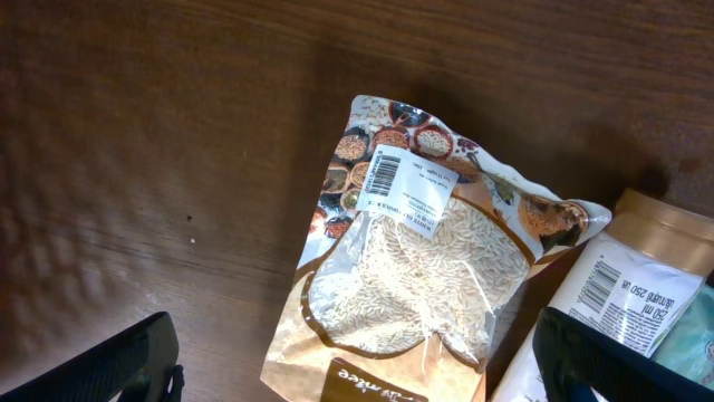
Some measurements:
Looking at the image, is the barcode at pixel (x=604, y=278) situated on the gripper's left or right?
right
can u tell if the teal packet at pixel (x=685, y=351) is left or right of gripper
right
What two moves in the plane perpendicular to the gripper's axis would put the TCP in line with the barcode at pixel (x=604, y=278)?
12.6 cm to the right; 4.4 cm down
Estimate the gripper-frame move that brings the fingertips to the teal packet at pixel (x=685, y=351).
18.6 cm to the right; 9.3 cm down; 7.6 cm forward
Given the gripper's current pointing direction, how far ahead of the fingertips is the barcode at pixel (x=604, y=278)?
approx. 7.7 cm
